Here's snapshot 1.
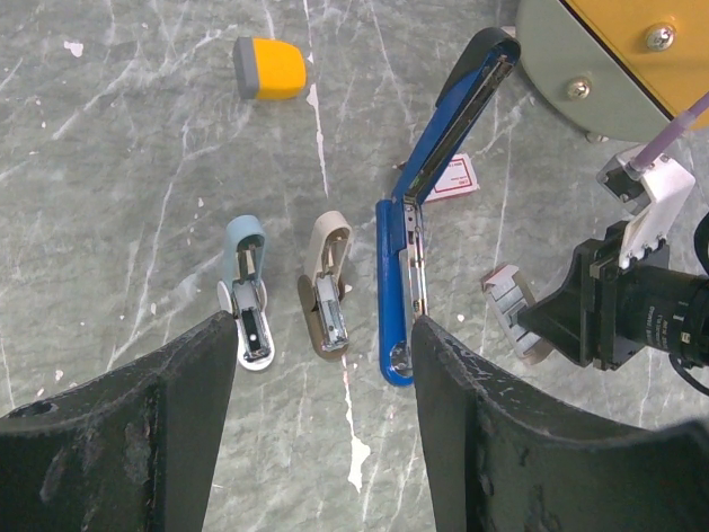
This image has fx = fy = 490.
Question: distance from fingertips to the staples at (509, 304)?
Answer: Approximately 13.3 inches

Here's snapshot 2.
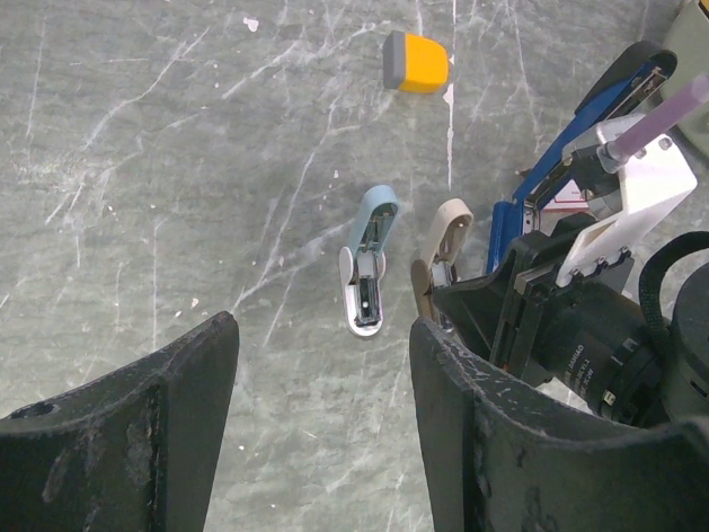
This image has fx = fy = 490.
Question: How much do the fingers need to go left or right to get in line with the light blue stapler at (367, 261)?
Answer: 0.9 inches right

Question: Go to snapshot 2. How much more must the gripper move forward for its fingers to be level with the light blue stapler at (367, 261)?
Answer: Approximately 5.7 inches

